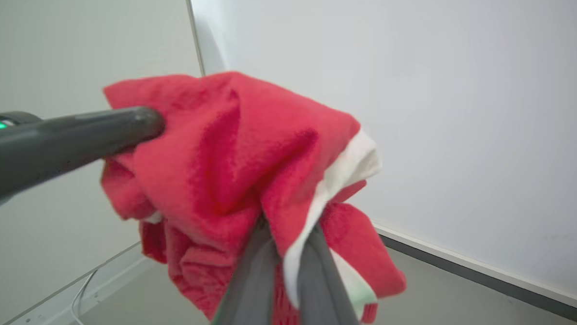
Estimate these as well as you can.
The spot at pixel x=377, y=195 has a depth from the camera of 728 mm.
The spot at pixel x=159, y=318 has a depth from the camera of 580 mm.
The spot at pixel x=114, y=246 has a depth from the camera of 656 mm.
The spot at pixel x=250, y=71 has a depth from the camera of 874 mm.
